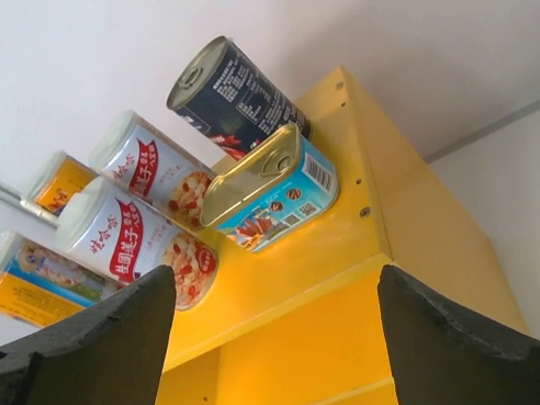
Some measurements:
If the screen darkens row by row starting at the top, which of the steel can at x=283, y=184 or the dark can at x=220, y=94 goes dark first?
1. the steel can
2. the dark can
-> 2
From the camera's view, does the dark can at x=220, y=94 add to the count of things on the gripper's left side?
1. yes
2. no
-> 1
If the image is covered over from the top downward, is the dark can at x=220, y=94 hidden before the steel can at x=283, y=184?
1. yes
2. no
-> 1
